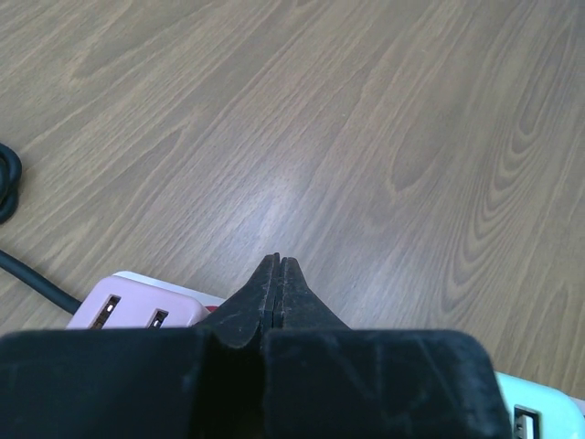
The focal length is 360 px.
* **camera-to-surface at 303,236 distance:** 22.7 cm.
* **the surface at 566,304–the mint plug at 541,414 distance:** 23.6 cm.
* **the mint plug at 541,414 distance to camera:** 7.1 cm.
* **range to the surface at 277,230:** 22.4 cm.
